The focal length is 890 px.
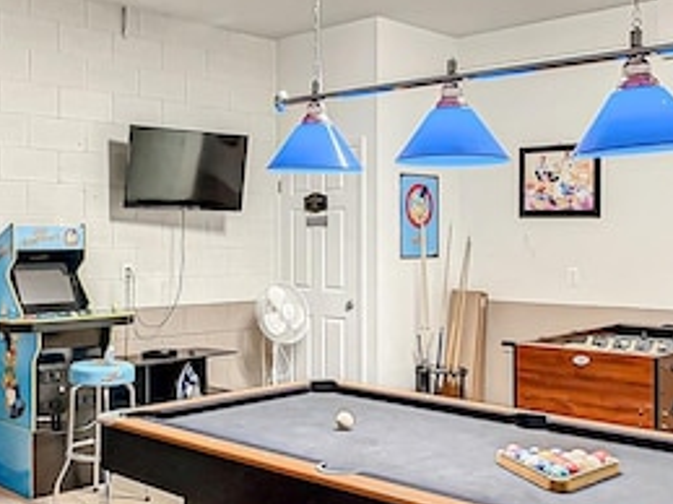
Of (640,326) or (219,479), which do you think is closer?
(219,479)

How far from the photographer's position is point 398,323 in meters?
6.46

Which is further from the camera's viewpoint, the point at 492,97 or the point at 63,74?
the point at 492,97

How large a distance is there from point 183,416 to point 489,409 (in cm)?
114

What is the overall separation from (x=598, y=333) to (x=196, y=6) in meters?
3.32

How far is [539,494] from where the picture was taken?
2.35 meters

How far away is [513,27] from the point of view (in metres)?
6.68

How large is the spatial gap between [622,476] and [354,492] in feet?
2.55

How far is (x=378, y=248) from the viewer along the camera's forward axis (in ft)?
20.6

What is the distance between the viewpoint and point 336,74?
257 inches

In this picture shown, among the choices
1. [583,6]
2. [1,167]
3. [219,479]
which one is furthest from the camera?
[583,6]

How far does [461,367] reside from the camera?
21.9ft

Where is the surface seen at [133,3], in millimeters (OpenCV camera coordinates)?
(-1333, -1624, 5753)

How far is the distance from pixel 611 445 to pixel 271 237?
422 centimetres

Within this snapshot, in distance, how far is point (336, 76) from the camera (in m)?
6.52

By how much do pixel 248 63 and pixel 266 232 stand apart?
4.20ft

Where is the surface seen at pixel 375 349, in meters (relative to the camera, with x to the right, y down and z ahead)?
(0.26, 0.68, 6.29)

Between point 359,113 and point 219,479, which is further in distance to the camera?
point 359,113

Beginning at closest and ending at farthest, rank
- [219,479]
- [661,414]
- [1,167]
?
1. [219,479]
2. [661,414]
3. [1,167]

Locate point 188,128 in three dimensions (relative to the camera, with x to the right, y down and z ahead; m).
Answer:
(-1.05, -0.87, 6.23)

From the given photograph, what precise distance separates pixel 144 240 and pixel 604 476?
4116mm

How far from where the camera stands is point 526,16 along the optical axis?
21.0 ft

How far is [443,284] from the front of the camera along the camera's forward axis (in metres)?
6.91
